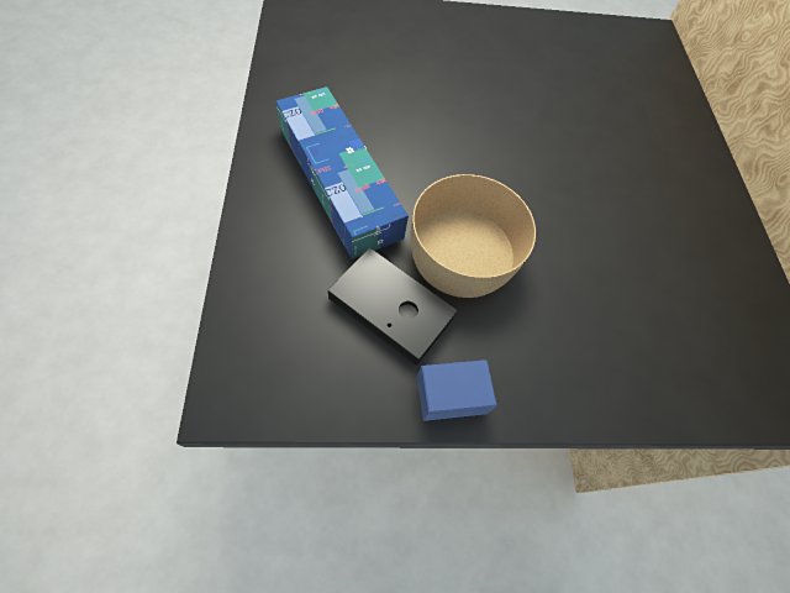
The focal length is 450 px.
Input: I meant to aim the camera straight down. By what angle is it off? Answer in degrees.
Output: 27°
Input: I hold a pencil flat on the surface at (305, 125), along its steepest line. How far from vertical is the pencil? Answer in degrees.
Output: 90°
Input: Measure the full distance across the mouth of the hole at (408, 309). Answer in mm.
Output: 24 mm
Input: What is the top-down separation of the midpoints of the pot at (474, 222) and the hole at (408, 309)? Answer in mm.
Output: 124 mm
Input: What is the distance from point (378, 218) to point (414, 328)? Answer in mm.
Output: 142 mm
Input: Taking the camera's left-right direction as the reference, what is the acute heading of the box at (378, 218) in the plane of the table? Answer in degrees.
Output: 62°
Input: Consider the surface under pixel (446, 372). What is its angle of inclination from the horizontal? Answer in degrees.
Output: 0°
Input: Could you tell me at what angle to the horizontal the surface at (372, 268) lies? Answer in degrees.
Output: 0°
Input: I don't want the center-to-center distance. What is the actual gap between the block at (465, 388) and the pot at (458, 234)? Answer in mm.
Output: 89 mm
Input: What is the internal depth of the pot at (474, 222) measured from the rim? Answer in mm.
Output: 62 mm
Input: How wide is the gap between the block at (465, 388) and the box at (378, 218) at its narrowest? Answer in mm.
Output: 173 mm
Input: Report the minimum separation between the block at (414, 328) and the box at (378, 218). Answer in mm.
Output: 5 mm
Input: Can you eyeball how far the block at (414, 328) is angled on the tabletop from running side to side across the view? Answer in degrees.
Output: 38°
